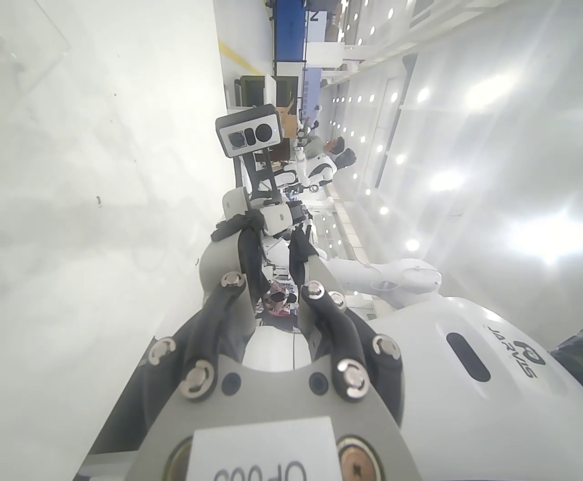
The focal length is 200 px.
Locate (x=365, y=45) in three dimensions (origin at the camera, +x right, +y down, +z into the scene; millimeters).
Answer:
(2236, -5115, 5370)

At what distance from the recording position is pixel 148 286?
29.7 centimetres

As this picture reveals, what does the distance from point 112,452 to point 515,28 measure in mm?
6049

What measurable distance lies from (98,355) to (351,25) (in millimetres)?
7871

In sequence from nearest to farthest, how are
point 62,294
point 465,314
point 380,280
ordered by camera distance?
point 62,294, point 465,314, point 380,280

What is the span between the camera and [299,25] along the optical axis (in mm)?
4335

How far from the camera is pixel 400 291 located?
51.2 centimetres

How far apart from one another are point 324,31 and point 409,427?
7.059m

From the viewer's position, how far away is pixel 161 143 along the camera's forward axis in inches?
12.37

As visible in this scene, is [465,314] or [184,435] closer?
[184,435]

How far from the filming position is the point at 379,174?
18.396 feet

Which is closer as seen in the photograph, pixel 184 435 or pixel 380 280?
pixel 184 435

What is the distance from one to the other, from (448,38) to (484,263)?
4441 millimetres

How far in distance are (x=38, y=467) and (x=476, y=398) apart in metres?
0.477

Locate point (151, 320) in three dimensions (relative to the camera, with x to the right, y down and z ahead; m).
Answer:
(-0.195, 0.124, 0.307)

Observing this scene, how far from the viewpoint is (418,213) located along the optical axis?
447.1 cm

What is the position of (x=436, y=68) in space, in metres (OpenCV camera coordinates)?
(3.253, -3.549, 4.234)

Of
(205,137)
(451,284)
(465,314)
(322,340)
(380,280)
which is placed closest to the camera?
(322,340)

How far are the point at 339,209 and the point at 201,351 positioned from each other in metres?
6.594

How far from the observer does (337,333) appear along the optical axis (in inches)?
2.81

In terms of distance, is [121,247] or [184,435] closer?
[184,435]

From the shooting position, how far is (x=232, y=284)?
9.4 centimetres

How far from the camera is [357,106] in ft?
20.467
